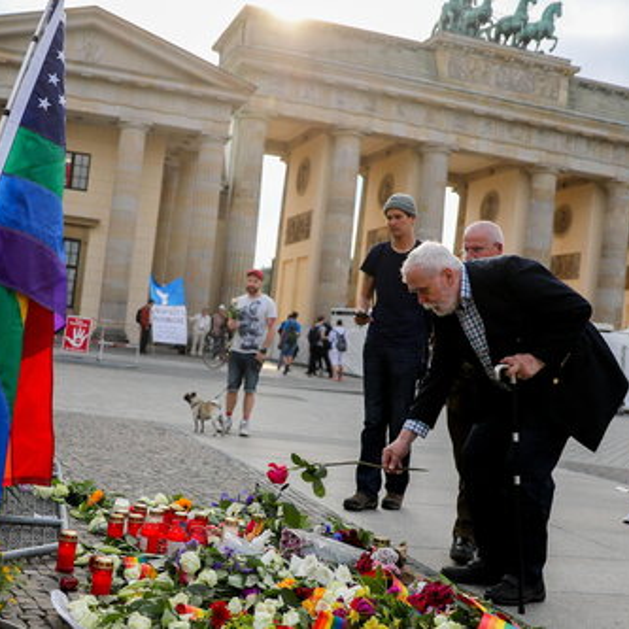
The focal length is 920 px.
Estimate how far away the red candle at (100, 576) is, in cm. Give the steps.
Opposite edges: (101, 556), (101, 596)
True size ≈ 16.3 cm
Apparent size = 596 - 556 = 40 px
Depth = focal length * true size / apparent size = 920 * 16.3 / 40 = 374.9 cm
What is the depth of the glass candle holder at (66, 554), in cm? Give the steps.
Opposite edges: (69, 530), (64, 573)
True size ≈ 19.6 cm
Apparent size = sqrt((69 - 64)^2 + (573 - 530)^2) = 43 px
Depth = focal length * true size / apparent size = 920 * 19.6 / 43 = 419.3 cm
